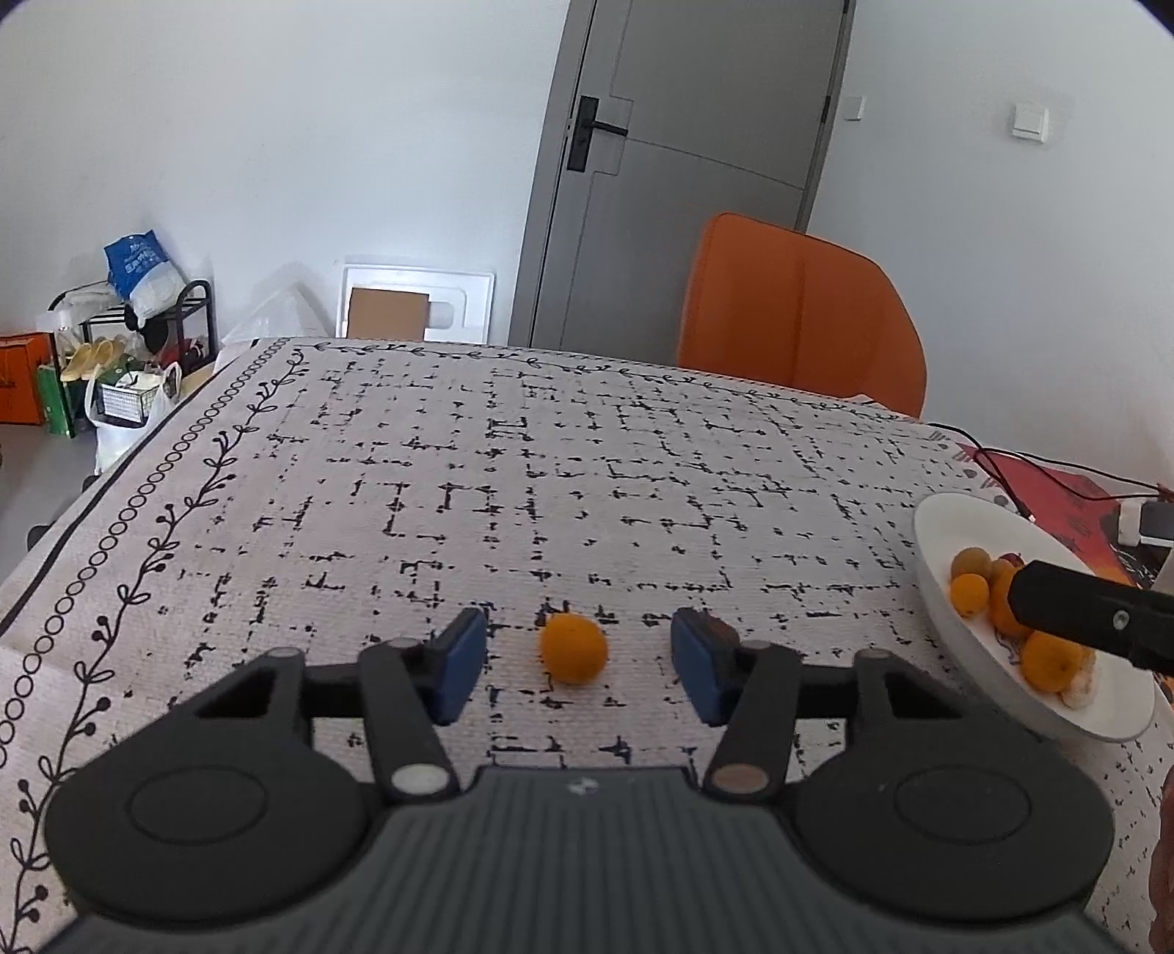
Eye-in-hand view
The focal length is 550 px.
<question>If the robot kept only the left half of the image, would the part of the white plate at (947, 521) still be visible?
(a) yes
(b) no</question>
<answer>b</answer>
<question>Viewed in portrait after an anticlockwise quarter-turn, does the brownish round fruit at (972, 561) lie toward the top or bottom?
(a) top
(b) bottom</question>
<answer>a</answer>
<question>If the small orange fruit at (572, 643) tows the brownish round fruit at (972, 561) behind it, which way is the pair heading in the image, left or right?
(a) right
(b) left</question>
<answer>b</answer>
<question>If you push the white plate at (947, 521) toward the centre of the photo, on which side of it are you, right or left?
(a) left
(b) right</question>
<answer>b</answer>
